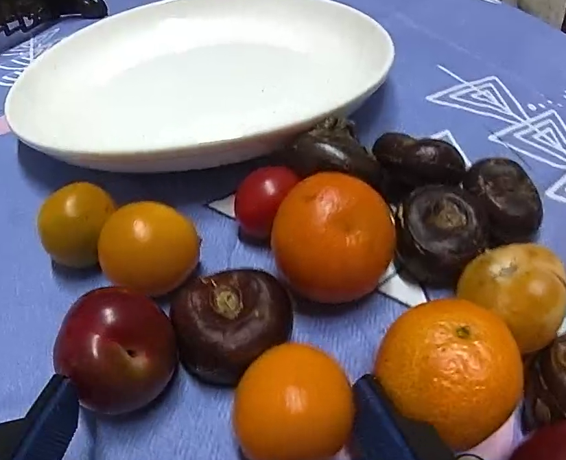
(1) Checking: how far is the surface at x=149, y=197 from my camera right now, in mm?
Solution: Approx. 200 millimetres.
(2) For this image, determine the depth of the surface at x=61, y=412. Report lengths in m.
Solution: Approx. 0.089 metres.
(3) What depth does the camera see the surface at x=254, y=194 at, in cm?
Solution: Approx. 16.7 centimetres.
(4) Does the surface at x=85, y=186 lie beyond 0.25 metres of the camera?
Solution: No.
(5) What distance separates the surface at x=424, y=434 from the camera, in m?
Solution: Approx. 0.079 metres.
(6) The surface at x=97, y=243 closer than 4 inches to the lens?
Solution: No.
